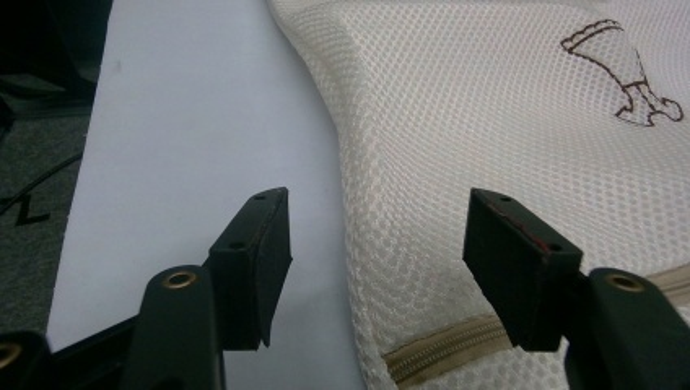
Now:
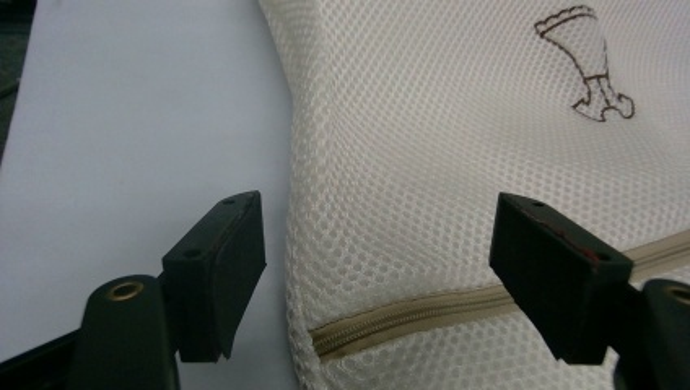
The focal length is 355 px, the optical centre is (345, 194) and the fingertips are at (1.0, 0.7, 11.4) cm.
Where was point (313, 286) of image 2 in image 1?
[382, 307]
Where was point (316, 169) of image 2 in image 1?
[372, 188]
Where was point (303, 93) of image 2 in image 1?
[349, 119]
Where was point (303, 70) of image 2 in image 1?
[347, 98]
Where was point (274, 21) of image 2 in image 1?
[312, 61]
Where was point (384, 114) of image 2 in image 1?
[427, 136]
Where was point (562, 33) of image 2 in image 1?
[590, 47]
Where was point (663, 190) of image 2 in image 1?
out of view
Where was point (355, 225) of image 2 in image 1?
[417, 242]
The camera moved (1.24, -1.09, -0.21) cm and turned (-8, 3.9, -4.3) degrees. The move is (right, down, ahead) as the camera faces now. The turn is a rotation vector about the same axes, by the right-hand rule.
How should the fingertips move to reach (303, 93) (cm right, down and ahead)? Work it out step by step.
Same point in image 1: (349, 119)
Lens distortion: small
With the camera's turn undone = (349, 119) rotated by (8, -3.9, 4.3) degrees = (332, 65)
Parallax in x = 332 - 303 = 29 px
Pixels from centre = 332 - 345 = -13 px
Depth = (focal length × move right - pixels from centre × move ahead) / parallax = (355 × 1.24 - (-13) × (-0.21)) / 29 = (440.2 - 2.73) / 29 = 437.47 / 29 = 15.1 cm
Right of the camera = (x - centre x) × depth / focal length = (303 - 345) × 15.1 / 355 = -1.8 cm
Down from the camera = (y - centre y) × depth / focal length = (93 - 194) × 15.1 / 355 = -4.3 cm
From the fingertips = (right, down, depth) - fingertips = (-1.8, -4.3, 15.1) - (1.0, 0.7, 11.4) = (-2.8, -5.0, 3.7) cm
Between the fingers? no
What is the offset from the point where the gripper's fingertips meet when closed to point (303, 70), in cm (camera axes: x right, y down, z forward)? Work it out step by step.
Same point in image 1: (347, 98)
Lens distortion: small
With the camera's turn undone = (347, 98) rotated by (8, -3.9, 4.3) degrees = (332, 42)
Parallax in x = 332 - 303 = 29 px
Pixels from centre = 332 - 345 = -13 px
Depth = (focal length × move right - pixels from centre × move ahead) / parallax = (355 × 1.24 - (-13) × (-0.21)) / 29 = (440.2 - 2.73) / 29 = 437.47 / 29 = 15.1 cm
Right of the camera = (x - centre x) × depth / focal length = (303 - 345) × 15.1 / 355 = -1.8 cm
Down from the camera = (y - centre y) × depth / focal length = (70 - 194) × 15.1 / 355 = -5.3 cm
From the fingertips = (right, down, depth) - fingertips = (-1.8, -5.3, 15.1) - (1.0, 0.7, 11.4) = (-2.8, -6.0, 3.7) cm
Between the fingers? no
